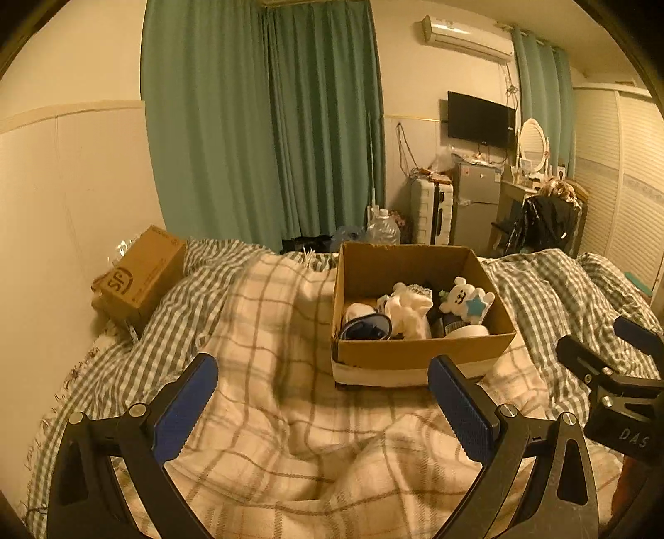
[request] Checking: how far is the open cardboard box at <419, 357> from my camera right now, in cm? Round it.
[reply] 24
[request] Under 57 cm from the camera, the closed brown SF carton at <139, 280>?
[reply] yep
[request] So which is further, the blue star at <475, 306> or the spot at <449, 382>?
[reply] blue star at <475, 306>
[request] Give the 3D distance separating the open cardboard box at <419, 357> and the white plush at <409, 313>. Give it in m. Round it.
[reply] 0.06
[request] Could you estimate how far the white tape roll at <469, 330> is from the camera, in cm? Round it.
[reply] 27
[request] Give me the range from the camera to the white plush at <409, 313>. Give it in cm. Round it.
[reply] 29
